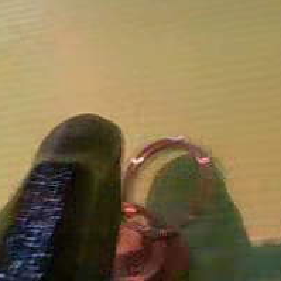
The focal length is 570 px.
i need the depth for point x=130, y=81
1. 14.1 centimetres 2. 47.7 centimetres 3. 31.8 centimetres 4. 21.1 centimetres
1. 14.1 centimetres
i need the depth for the keys @ x=147, y=225
1. 12.2 centimetres 2. 7.0 centimetres
1. 12.2 centimetres
i need the depth for point x=185, y=249
1. 5.5 centimetres 2. 11.9 centimetres
2. 11.9 centimetres
i need the depth for point x=65, y=278
1. 4.5 centimetres 2. 6.6 centimetres 3. 3.1 centimetres 4. 9.6 centimetres
2. 6.6 centimetres
i need the depth for point x=147, y=83
1. 8.0 centimetres 2. 13.9 centimetres
2. 13.9 centimetres
i need the depth for point x=242, y=136
1. 12.6 centimetres 2. 8.6 centimetres
1. 12.6 centimetres
Checking: how far is point x=137, y=188 from the keys @ x=147, y=225, in cm?
1.0 centimetres
Where along the depth axis is point x=124, y=21, counting from the camera?
1. 24.1 centimetres 2. 14.9 centimetres
2. 14.9 centimetres
